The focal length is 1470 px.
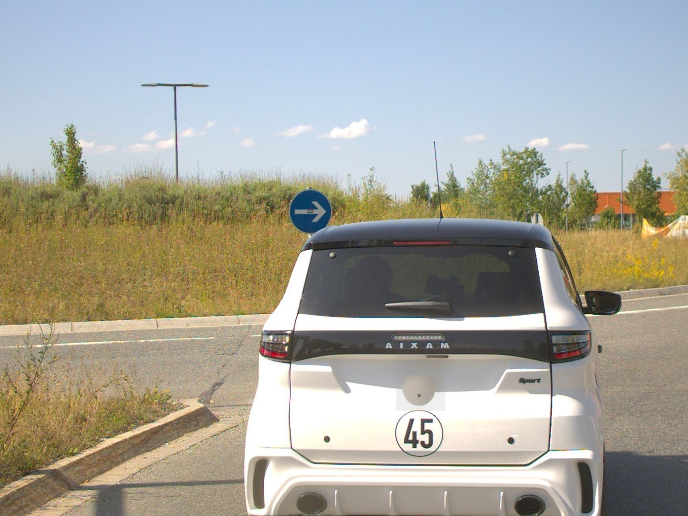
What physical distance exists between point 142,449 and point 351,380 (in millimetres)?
3214

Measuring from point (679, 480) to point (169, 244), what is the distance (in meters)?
14.9

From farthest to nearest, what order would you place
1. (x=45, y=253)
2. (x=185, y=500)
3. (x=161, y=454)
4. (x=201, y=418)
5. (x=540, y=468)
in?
(x=45, y=253), (x=201, y=418), (x=161, y=454), (x=185, y=500), (x=540, y=468)

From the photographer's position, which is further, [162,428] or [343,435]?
[162,428]

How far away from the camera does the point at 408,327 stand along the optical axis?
233 inches

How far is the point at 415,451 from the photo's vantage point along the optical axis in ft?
19.2

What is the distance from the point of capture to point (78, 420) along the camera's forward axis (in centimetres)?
919

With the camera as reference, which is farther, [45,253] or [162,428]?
[45,253]

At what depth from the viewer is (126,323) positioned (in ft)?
57.5

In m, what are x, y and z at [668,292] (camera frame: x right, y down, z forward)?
(4.84, 0.51, 22.01)

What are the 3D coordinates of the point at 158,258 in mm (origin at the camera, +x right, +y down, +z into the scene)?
(-2786, 12, 22188)

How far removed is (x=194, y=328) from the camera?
57.4ft

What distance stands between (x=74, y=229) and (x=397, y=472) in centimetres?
1736

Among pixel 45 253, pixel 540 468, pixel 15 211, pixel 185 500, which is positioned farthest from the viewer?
pixel 15 211

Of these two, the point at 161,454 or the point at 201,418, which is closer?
the point at 161,454

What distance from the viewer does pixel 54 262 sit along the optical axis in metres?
21.0

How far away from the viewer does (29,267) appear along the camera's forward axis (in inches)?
851

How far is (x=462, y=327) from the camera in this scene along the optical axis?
5.93 m

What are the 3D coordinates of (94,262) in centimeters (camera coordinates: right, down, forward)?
(-360, 7, 2127)

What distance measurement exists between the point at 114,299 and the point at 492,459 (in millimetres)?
13118

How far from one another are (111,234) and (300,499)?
681 inches

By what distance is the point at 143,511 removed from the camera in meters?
7.45

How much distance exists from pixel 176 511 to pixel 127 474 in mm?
991
